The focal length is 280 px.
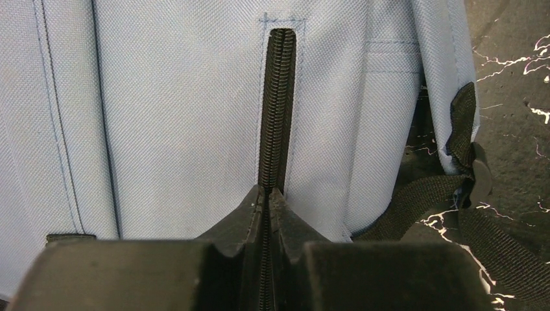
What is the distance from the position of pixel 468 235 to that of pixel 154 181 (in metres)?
0.198

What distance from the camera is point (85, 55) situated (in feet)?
0.457

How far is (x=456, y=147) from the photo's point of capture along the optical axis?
5.60 inches

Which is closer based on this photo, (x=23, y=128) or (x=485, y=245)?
(x=23, y=128)

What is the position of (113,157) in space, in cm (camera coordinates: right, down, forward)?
(-8.8, -0.1, 15.6)

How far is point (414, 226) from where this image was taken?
0.193 m

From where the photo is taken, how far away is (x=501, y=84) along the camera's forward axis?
16.4 cm

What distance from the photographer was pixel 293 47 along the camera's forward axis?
0.126m

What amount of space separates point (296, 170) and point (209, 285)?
111 mm

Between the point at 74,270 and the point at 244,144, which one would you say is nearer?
the point at 74,270

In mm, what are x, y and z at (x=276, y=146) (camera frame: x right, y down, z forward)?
(3, -6, 136)

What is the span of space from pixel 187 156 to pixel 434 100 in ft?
0.421

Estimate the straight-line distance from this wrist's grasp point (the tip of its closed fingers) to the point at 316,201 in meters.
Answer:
0.029

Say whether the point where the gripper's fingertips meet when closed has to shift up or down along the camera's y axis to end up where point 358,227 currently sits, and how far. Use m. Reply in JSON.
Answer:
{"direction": "down", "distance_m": 0.022}

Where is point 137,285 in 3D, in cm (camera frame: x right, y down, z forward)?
(-1.4, 1.4, 3.0)

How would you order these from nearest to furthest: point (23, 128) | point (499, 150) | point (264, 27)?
point (264, 27), point (23, 128), point (499, 150)

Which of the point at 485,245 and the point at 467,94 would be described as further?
the point at 485,245

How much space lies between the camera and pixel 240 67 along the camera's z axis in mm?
134

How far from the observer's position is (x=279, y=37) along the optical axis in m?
0.124

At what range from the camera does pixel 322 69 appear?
13.2cm

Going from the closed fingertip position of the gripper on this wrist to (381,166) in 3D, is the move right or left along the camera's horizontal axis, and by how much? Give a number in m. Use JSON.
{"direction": "right", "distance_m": 0.062}

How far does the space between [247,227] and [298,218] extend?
0.019m

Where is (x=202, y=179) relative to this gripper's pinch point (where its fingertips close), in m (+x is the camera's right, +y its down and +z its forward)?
(-0.035, -0.006, 0.005)

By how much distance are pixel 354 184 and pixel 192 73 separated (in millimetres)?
102

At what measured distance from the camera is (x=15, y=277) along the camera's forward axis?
17.7 centimetres

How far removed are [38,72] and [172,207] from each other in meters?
0.096

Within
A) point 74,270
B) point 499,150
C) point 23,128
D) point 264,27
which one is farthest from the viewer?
point 499,150
